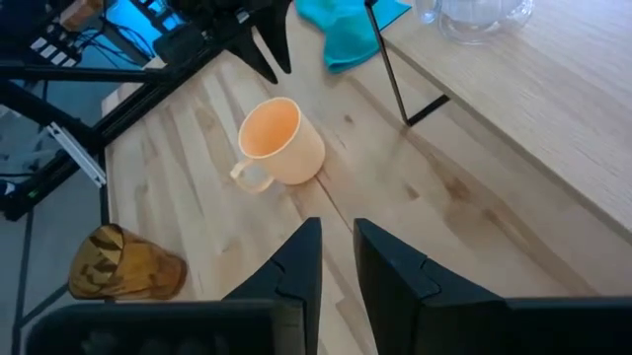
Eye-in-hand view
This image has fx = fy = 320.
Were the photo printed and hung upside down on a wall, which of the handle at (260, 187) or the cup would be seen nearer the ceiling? the handle
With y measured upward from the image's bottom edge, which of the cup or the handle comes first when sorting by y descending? the cup
